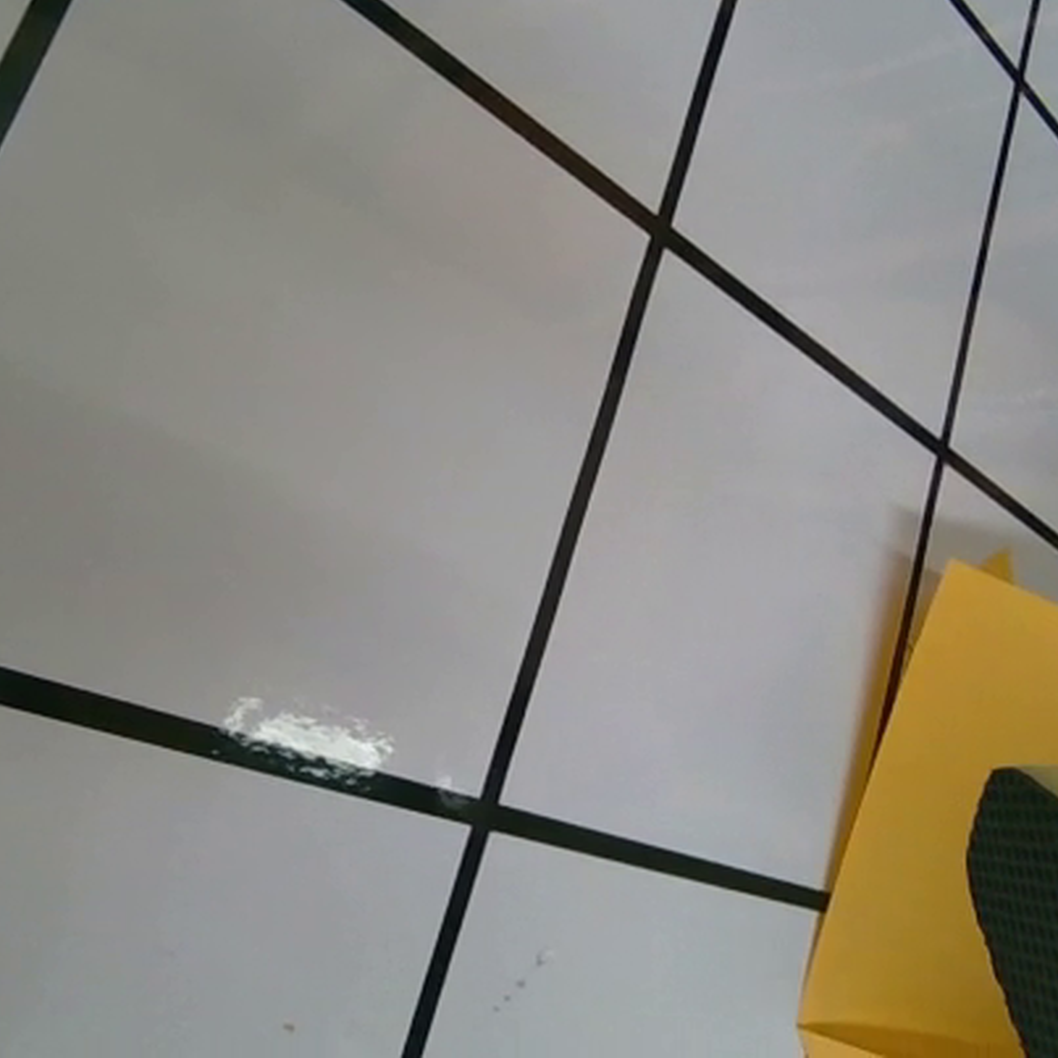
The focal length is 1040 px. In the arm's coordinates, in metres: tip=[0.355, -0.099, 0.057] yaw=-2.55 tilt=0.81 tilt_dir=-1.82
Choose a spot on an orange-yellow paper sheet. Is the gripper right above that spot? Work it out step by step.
Orange-yellow paper sheet: at (1014, 678)
Spot straight below the gripper: (235, 715)
Gap right in the image: about 0.175 m
Gap up in the image: about -0.013 m, after correcting for the viewing angle (in raw pixels, the point is above the landing spot)
Image right, in the arm's axes = (cos(yaw), sin(yaw)) = (cos(-2.55), sin(-2.55)) = (-0.830, -0.558)
Image up, in the arm's axes = (-sin(yaw), cos(yaw)) = (0.558, -0.830)
Move = gap right * image right + gap up * image up = 0.175 * (-0.830, -0.558) + (-0.013) * (0.558, -0.830) = (-0.153, -0.087) m
New position = tip + move = (0.355, -0.099) + (-0.153, -0.087) = (0.202, -0.186) m
Distance to move = sqrt((-0.153)^2 + (-0.087)^2) = 0.176 m
Lined up (within 0.02 m)? 0.176 >= 0.02, so no
